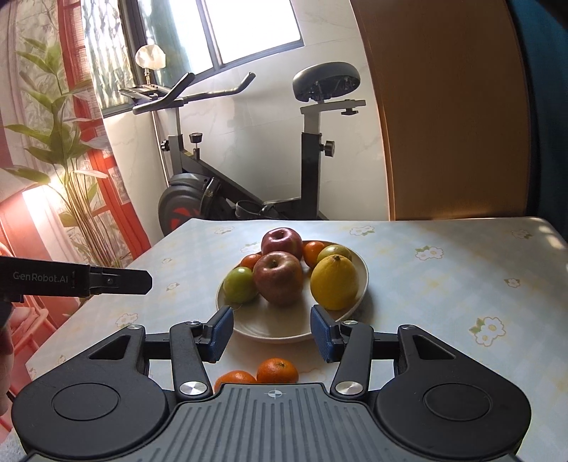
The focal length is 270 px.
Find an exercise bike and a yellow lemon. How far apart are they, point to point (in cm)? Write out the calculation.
Exercise bike: at (228, 184), depth ≈ 100.3 cm
Yellow lemon: at (334, 283), depth ≈ 27.1 cm
Offset across the image ≈ 36.9 cm
Depth offset = 100.3 - 27.1 = 73.2 cm
Total distance = sqrt(offset across the image^2 + depth offset^2) = sqrt(36.9^2 + 73.2^2) = 82.0 cm
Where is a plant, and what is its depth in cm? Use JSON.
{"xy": [64, 142], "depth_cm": 60.9}
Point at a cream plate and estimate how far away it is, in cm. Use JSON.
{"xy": [249, 320], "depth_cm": 32.1}
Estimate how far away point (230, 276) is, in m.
0.341
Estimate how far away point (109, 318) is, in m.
0.394
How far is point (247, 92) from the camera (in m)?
1.040
